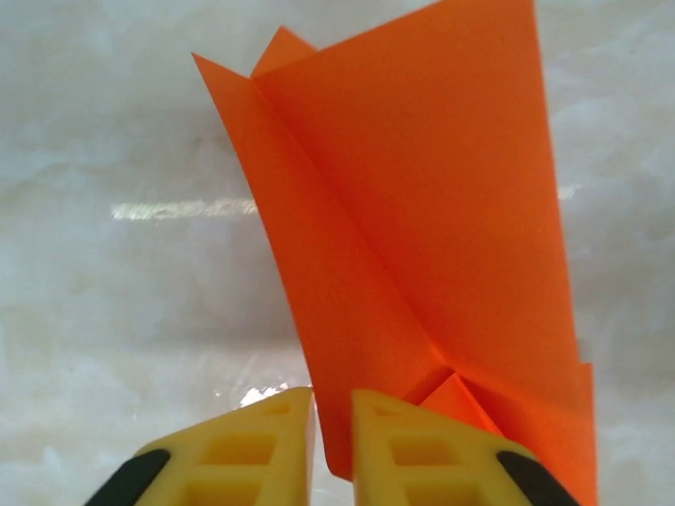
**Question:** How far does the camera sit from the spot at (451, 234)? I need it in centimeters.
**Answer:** 11.1 cm

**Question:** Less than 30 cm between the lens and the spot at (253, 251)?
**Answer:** yep

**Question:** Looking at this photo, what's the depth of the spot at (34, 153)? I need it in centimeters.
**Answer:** 11.8 cm

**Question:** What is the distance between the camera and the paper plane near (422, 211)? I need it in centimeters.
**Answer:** 11.0 cm

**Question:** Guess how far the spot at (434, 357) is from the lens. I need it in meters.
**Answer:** 0.121 m

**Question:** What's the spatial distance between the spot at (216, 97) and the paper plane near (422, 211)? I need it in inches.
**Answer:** 2.6 in

